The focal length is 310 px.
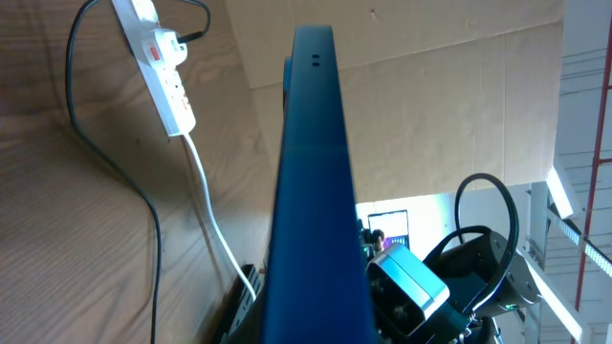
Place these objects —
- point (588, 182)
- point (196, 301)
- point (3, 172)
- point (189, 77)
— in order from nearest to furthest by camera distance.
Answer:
point (3, 172), point (196, 301), point (189, 77), point (588, 182)

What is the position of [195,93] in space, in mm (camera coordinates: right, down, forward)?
(-212, -148, 581)

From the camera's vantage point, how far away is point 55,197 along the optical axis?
0.983 feet

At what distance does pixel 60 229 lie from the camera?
30.0 cm

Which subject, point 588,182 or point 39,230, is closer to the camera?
point 39,230

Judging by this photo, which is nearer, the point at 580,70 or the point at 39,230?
the point at 39,230

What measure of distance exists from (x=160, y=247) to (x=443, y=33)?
2.424 ft

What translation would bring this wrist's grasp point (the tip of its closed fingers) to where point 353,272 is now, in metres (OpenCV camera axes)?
(0.008, -0.017, -0.044)

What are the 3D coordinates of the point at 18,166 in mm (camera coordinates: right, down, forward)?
(-257, -5, 272)

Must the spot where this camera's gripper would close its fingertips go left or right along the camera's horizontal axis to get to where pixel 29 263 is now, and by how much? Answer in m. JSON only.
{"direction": "left", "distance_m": 0.242}

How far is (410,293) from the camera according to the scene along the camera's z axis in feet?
0.536

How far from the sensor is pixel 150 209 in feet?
1.390

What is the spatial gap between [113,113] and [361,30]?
1.936 ft

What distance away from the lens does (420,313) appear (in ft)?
0.533

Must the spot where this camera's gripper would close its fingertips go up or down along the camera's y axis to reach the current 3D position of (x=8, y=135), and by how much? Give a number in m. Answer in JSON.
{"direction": "up", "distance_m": 0.066}

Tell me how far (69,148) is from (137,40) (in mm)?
183

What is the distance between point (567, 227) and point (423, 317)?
150.57 inches

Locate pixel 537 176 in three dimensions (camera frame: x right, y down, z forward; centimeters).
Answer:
(61.4, 1.2, 82.4)

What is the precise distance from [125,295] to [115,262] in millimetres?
42

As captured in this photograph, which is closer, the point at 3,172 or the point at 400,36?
the point at 3,172

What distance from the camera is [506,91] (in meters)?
0.751

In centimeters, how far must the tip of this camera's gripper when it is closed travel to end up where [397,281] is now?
9.1

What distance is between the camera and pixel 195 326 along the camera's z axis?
1.570ft

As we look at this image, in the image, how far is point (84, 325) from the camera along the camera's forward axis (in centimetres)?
30.6

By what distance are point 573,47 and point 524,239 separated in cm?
193.0

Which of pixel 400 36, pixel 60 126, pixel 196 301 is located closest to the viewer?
pixel 60 126

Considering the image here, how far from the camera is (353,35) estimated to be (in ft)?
2.497
